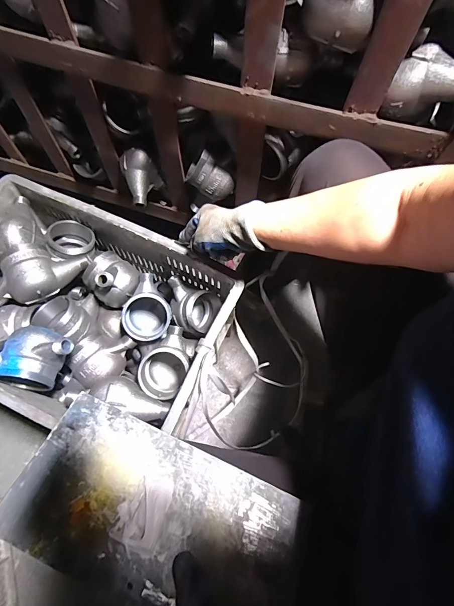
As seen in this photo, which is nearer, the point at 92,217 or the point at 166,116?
the point at 166,116

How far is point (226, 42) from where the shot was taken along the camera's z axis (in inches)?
15.19

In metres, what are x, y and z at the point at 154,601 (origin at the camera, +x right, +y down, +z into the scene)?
(-0.054, 0.220, 0.246)

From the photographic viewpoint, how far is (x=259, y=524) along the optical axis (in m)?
0.28

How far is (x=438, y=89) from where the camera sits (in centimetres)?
36.4

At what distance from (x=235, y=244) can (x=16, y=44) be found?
0.41 meters

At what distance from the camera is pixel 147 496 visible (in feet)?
0.92

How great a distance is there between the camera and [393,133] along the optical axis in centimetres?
41.2

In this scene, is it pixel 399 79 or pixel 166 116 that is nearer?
pixel 399 79

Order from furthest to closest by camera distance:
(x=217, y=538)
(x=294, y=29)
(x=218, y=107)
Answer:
(x=218, y=107)
(x=294, y=29)
(x=217, y=538)

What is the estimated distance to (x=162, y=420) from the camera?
490 millimetres

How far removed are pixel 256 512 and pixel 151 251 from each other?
43.8cm

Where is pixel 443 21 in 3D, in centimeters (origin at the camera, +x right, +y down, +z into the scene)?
(21.8, -28.3, 33.7)

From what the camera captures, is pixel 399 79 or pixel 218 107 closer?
pixel 399 79

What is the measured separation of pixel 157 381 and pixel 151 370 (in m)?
0.02

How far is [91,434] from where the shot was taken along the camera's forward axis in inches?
11.92

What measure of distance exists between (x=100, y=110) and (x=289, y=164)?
1.046 ft

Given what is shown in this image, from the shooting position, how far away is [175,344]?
0.55 m

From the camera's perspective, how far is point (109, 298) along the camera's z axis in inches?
23.38

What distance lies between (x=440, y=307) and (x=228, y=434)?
1.855 ft

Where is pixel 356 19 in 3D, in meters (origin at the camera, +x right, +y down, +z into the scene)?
(0.122, -0.267, 0.315)

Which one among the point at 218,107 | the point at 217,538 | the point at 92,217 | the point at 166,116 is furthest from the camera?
the point at 92,217

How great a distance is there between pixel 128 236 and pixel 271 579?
50.2 centimetres
